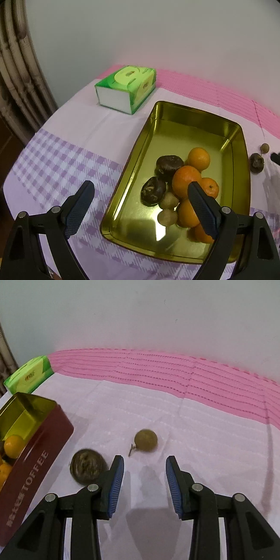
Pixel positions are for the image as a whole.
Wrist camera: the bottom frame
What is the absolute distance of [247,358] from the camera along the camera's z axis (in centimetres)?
22.9

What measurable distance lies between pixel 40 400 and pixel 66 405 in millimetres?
55

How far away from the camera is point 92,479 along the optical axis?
13.4 cm

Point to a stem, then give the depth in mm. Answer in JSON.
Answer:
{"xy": [132, 448], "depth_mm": 170}

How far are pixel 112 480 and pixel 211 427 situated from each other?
14.4 centimetres

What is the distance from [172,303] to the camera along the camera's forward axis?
22.6 cm

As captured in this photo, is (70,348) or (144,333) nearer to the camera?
(144,333)

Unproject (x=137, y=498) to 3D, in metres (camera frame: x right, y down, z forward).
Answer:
(-0.003, 0.078, 0.131)

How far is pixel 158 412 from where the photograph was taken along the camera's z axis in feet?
0.663

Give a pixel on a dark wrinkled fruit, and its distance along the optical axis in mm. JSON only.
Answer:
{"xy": [88, 466], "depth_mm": 136}

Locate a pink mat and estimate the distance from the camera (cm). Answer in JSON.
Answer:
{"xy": [193, 375], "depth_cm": 24.8}

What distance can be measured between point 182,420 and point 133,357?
8.30 inches

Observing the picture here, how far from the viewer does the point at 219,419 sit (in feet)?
0.593

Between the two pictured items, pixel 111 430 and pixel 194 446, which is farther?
pixel 111 430

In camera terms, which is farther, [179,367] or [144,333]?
[144,333]

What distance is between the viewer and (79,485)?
5.71 inches

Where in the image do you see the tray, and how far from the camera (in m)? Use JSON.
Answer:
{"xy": [33, 470], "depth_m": 0.138}

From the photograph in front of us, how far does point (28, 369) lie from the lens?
0.272m

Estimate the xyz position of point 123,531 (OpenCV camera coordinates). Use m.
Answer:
(-0.016, 0.106, 0.109)

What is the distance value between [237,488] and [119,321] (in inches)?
16.00

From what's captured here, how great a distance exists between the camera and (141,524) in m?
0.112
